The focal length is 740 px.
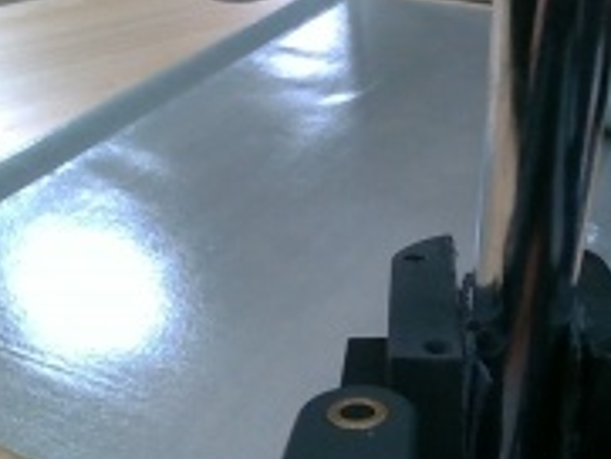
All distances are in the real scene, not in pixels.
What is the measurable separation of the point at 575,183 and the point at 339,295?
19.1cm

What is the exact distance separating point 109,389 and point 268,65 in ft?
0.85

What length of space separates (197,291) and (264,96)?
0.17 m

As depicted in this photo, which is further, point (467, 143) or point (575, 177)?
point (467, 143)

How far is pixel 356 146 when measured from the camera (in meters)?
0.35

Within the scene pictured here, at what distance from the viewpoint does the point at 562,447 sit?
81mm

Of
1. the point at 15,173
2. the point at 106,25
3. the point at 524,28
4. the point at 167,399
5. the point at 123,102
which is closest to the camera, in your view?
the point at 524,28

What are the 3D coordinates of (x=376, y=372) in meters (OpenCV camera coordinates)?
(0.009, 0.018, 0.089)

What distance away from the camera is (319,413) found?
74 millimetres

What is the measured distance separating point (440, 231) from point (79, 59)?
0.908 ft

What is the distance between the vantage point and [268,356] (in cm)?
23.8

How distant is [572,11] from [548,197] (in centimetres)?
1.8

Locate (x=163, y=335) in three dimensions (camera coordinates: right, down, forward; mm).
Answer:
(-46, 36, 251)

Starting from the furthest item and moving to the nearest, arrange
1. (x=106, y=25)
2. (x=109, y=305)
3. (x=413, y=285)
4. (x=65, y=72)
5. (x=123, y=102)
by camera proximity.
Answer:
(x=106, y=25)
(x=65, y=72)
(x=123, y=102)
(x=109, y=305)
(x=413, y=285)

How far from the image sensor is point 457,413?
0.252 feet

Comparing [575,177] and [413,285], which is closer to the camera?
[575,177]

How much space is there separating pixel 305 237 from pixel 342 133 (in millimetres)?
92

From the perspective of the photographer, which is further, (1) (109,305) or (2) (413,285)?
(1) (109,305)

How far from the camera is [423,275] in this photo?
9.7 centimetres

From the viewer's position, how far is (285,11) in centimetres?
51.8

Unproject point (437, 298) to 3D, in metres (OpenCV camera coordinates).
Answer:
(0.016, 0.009, 0.089)

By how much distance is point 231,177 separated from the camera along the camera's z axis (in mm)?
338

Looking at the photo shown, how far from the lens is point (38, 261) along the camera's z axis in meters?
0.29
